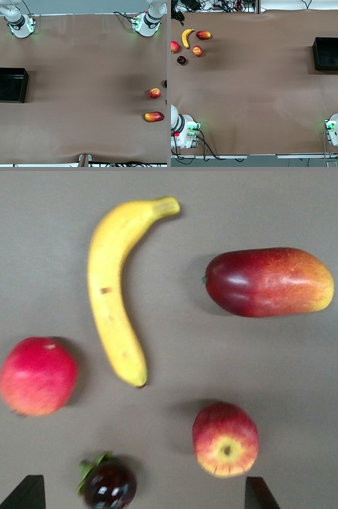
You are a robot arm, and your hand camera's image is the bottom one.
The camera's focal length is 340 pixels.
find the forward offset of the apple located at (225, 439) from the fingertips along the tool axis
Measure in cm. 16.2 centimetres
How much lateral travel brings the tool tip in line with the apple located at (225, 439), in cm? Right by 6.8 centimetres
